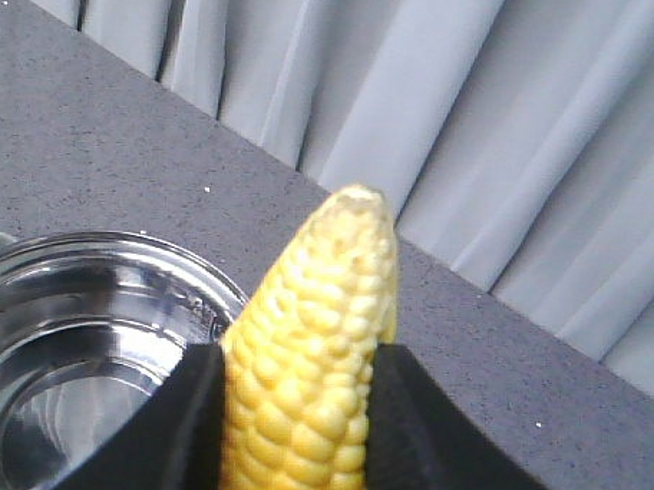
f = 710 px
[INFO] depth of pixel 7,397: 49.8 centimeters
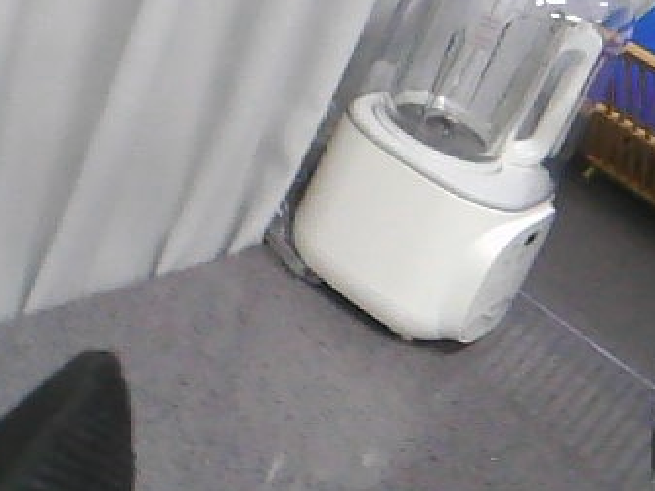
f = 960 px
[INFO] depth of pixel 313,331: 85.7 centimeters
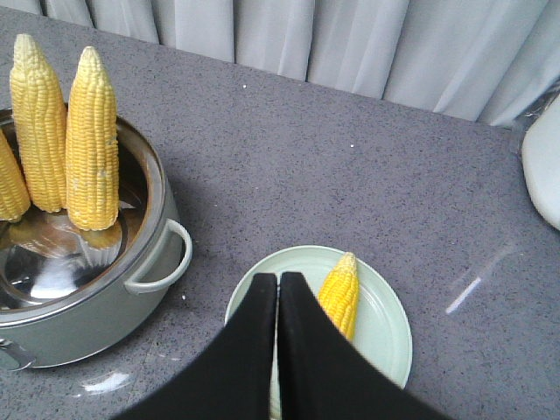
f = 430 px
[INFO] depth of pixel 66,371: 42.8 centimeters
